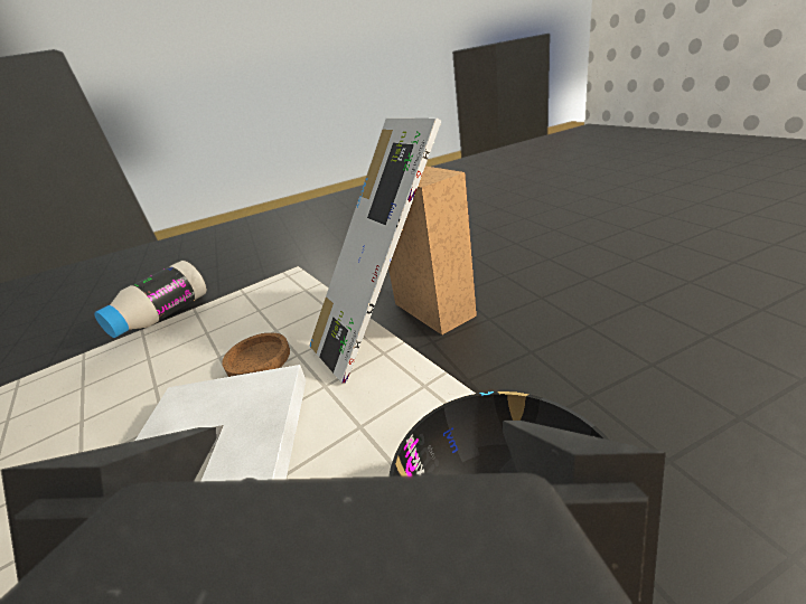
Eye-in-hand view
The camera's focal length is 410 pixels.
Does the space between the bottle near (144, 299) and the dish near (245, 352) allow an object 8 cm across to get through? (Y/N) Y
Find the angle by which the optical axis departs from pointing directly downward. 60 deg
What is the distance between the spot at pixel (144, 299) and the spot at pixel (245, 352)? 14 cm
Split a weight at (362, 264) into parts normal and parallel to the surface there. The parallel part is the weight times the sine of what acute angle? 55 deg
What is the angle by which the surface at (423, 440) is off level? 76 deg
